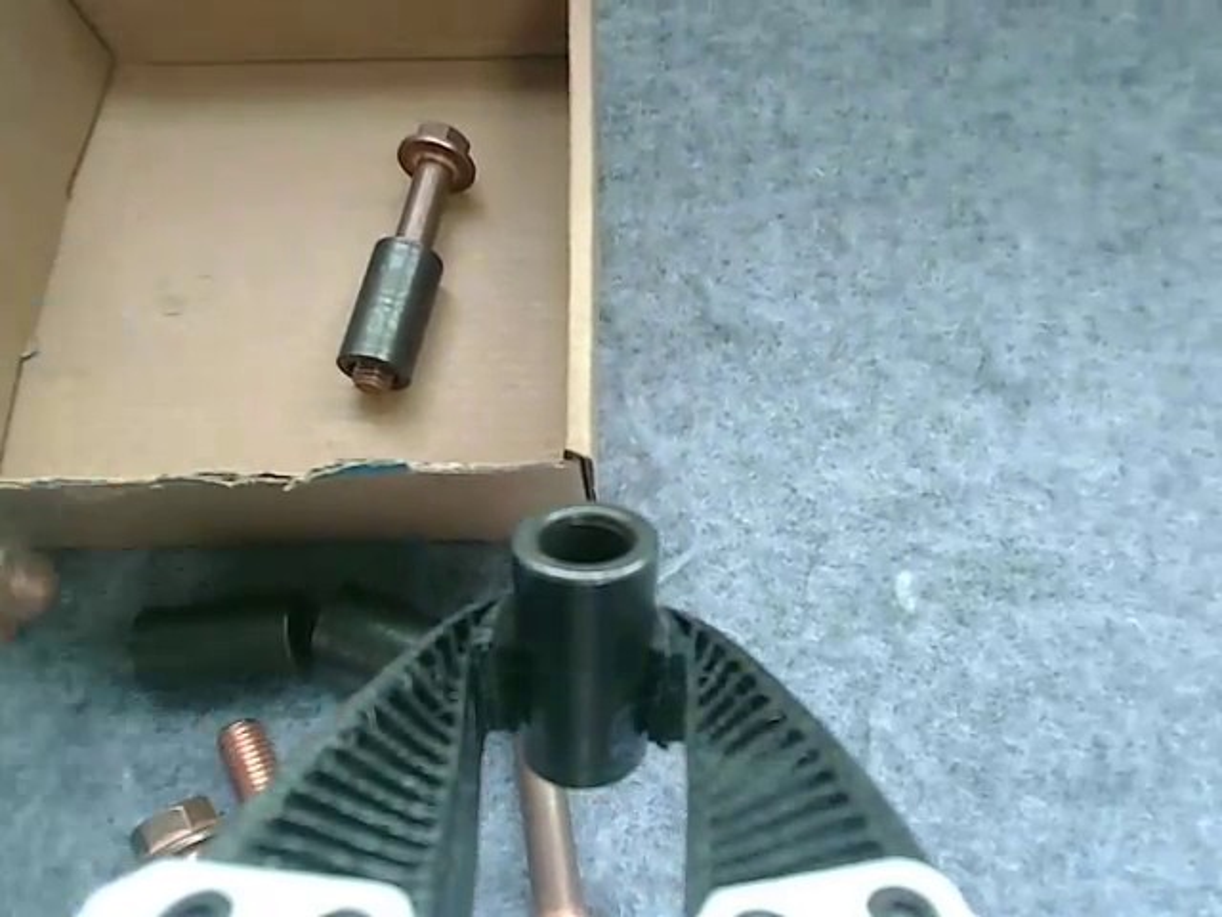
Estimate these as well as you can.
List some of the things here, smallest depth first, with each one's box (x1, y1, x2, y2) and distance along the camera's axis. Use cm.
1. copper flange bolt: [514, 741, 590, 917], 17.0 cm
2. copper flange bolt: [218, 718, 277, 802], 18.2 cm
3. copper flange bolt: [0, 543, 57, 642], 19.7 cm
4. copper flange bolt: [336, 122, 475, 394], 20.3 cm
5. cardboard box: [0, 0, 594, 544], 23.9 cm

